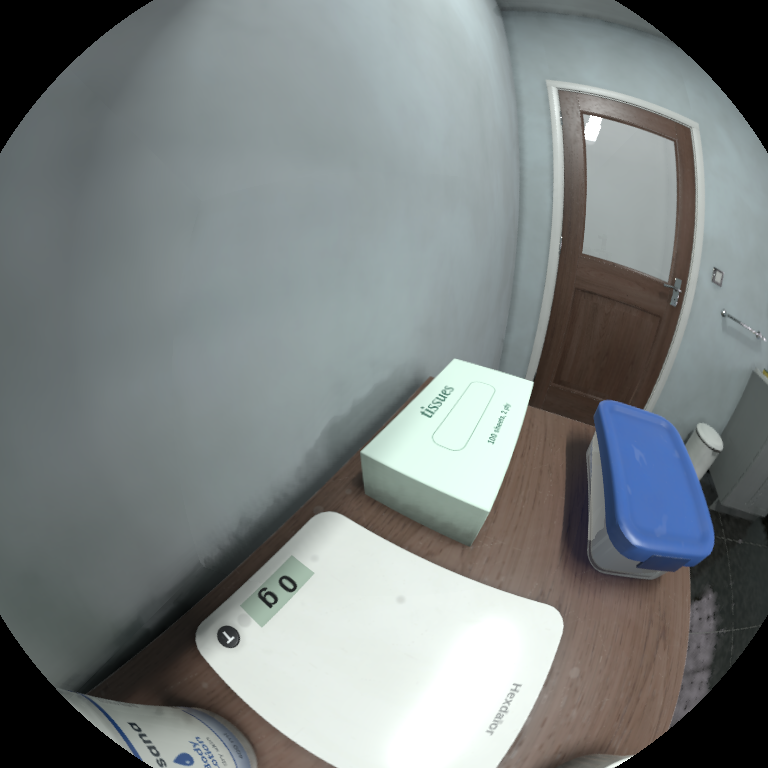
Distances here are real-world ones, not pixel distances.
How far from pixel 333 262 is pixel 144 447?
0.619ft

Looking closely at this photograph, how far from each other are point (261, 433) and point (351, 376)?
11.1 centimetres

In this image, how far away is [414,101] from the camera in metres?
0.198

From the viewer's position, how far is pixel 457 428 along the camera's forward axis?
23.2 centimetres

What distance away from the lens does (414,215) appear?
0.920 feet

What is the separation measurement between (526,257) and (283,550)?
153.7 centimetres

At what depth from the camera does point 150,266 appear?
8.9cm

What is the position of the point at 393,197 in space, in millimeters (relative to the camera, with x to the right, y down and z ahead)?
(10, -195, 236)

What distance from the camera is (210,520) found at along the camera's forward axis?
15.6cm

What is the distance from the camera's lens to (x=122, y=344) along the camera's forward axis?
0.087 metres

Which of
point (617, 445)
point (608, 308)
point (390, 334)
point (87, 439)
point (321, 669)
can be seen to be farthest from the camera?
point (608, 308)

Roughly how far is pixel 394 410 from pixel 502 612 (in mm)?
291

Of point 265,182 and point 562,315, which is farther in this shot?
point 562,315

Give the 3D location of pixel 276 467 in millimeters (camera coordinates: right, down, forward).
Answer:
(-91, 71, 209)

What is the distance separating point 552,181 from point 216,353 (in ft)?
5.153

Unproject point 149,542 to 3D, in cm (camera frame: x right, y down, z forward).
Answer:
(-15.7, 10.6, 10.9)

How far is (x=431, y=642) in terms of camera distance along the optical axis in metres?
0.114

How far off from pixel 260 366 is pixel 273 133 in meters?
0.162

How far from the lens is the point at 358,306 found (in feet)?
0.808

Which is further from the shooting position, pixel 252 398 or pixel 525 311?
pixel 525 311

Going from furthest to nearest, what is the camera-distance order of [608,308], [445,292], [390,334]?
[608,308], [445,292], [390,334]

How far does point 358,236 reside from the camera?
0.215 metres

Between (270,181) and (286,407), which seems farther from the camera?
(286,407)
